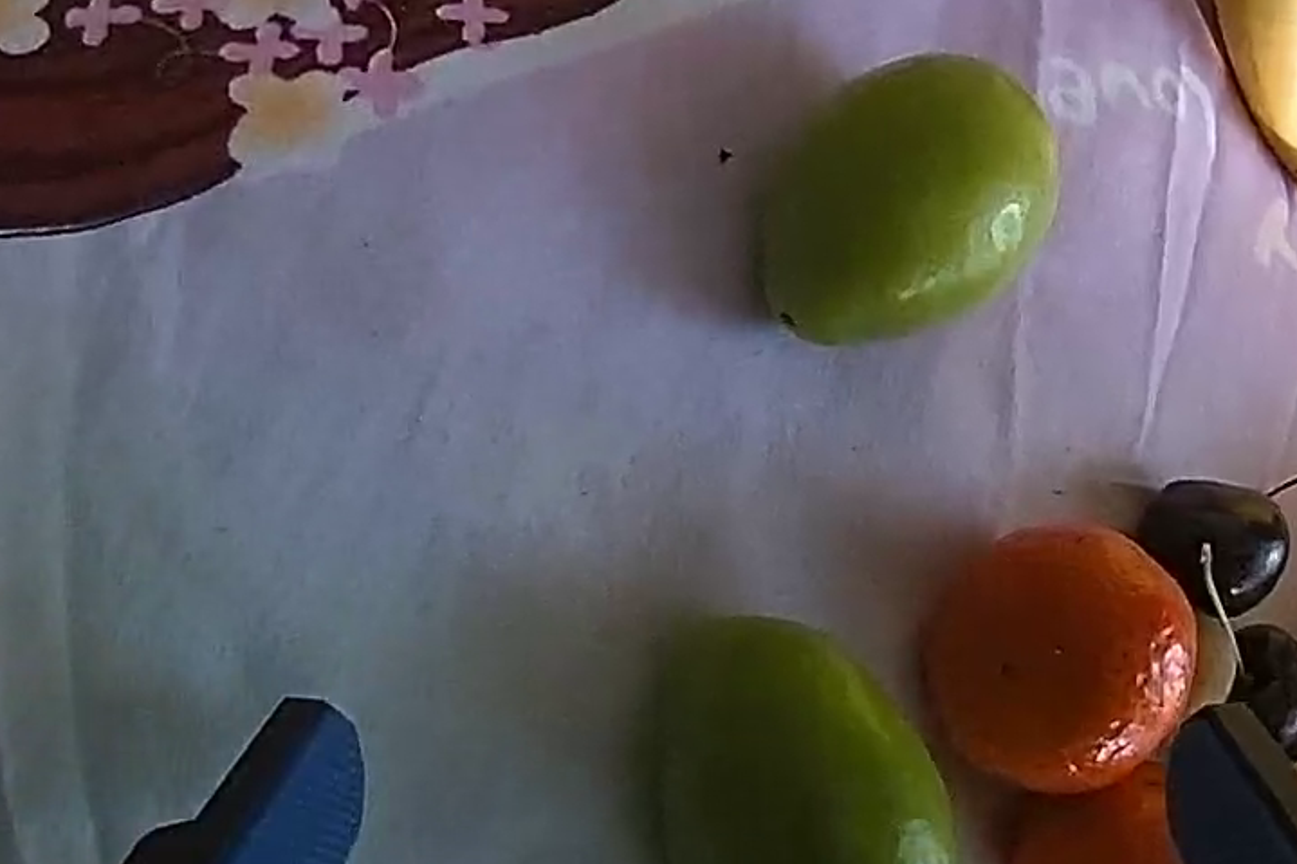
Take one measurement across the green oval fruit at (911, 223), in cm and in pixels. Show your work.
Actual span ≈ 3.8 cm
Opposite edges: (862, 76), (943, 317)
Span in the image = √((943 - 862)² + (317 - 76)²) = 254 px
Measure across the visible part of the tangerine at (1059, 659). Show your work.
Actual span ≈ 4.0 cm
Opposite edges: (968, 760), (1151, 558)
Span in the image = √((1151 - 968)² + (760 - 558)²) = 273 px
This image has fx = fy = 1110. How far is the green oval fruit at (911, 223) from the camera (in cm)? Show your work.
Depth = focal length · actual span / span in the image = 1110 · 3.8 / 254 = 16.6 cm
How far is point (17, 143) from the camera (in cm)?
11.9
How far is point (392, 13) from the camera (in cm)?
14.8
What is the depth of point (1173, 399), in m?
0.20
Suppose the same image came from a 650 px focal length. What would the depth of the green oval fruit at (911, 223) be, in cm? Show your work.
Depth = focal length · actual span / span in the image = 650 · 3.8 / 254 = 9.7 cm
